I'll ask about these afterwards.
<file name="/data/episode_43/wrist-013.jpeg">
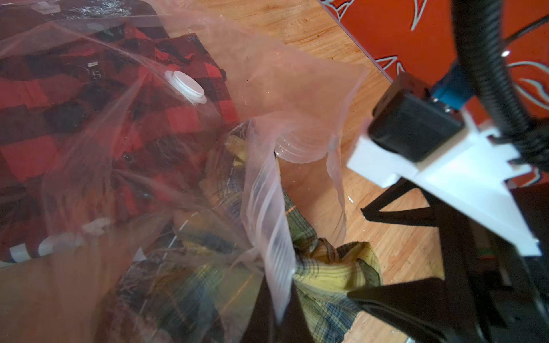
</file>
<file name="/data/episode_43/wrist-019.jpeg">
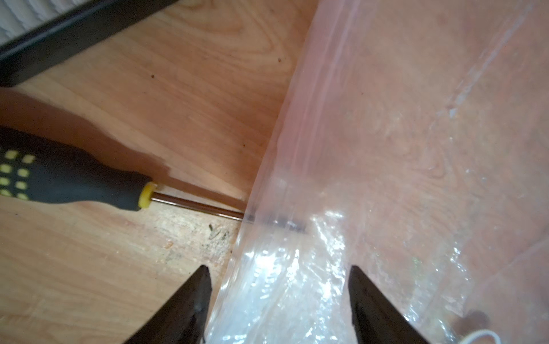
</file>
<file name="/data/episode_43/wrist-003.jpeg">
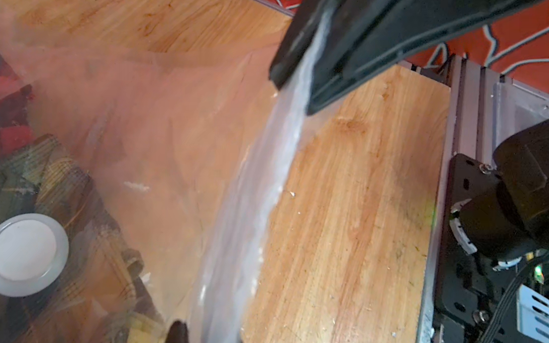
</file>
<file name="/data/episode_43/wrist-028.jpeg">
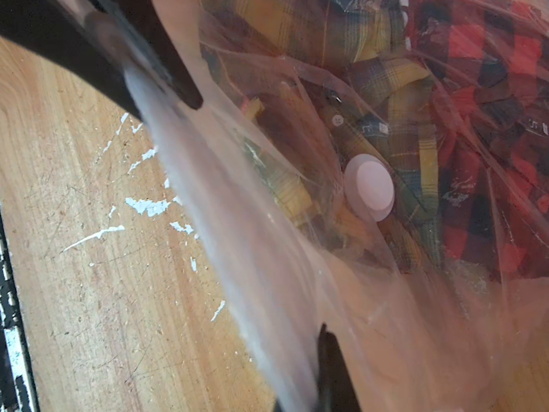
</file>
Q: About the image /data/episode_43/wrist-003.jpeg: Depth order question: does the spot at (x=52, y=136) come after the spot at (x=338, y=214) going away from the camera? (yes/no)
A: no
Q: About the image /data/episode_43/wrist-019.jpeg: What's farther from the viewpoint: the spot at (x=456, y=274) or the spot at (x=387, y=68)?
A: spot at (x=456, y=274)
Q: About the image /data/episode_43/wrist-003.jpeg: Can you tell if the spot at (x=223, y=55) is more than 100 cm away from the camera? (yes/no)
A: no
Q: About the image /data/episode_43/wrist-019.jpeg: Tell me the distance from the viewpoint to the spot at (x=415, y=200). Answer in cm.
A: 14.5
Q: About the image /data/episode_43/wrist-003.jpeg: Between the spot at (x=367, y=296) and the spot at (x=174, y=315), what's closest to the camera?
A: spot at (x=174, y=315)
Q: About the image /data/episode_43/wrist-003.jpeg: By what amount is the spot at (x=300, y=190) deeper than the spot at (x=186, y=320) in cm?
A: 12.0
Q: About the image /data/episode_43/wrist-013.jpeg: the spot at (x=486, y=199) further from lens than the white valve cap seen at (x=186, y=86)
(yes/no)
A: no
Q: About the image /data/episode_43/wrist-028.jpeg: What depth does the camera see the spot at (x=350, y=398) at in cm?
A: 7.5
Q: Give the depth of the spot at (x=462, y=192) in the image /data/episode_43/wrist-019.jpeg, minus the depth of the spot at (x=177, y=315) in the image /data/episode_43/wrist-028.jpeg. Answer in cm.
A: -19.0
